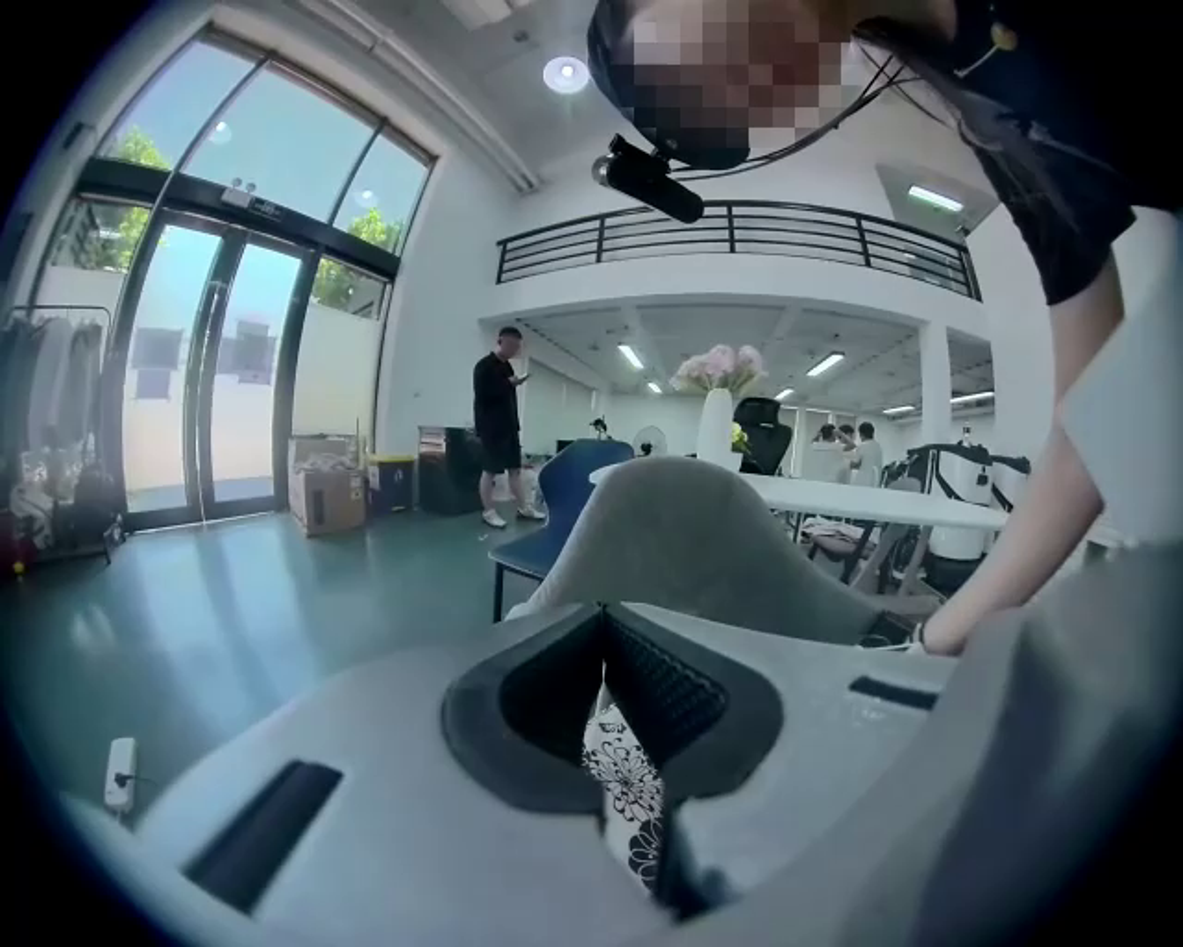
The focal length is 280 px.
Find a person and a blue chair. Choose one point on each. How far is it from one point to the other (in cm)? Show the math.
Person: pixel (498, 417), depth ≈ 221.9 cm
Blue chair: pixel (566, 491), depth ≈ 117.9 cm
Difference across the image ≈ 86.4 cm
Depth difference = 221.9 - 117.9 = 104.0 cm
Distance = √(difference across the image² + depth difference²) = √(86.4² + 104.0²) = 135.2 cm
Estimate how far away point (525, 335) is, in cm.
415.3
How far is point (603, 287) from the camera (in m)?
2.66
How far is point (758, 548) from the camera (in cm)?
37.6
